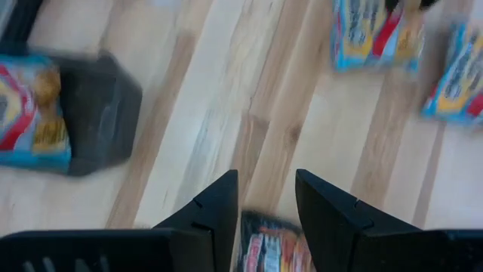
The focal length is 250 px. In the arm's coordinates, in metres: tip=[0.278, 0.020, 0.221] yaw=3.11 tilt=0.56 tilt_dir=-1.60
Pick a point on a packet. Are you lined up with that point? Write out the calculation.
Packet: pixel (34, 138)
Spot straight below the gripper: (252, 188)
Gap right in the picture ~ -0.257 m
Gap up in the picture ~ 0.056 m
Picture right, in the arm's axes = (cos(yaw), sin(yaw)) = (cos(3.11), sin(3.11)) = (-1.000, 0.032)
Picture up, in the arm's axes = (-sin(yaw), cos(yaw)) = (-0.032, -1.000)
Move = gap right * picture right + gap up * picture up = -0.257 * (-1.000, 0.032) + 0.056 * (-0.032, -1.000) = (0.255, -0.064) m
Target = tip + move = (0.278, 0.020) + (0.255, -0.064) = (0.533, -0.044) m
Distance to move = sqrt(0.255**2 + (-0.064)**2) = 0.263 m
Lined up (within 0.02 m)? 0.263 >= 0.02, so no
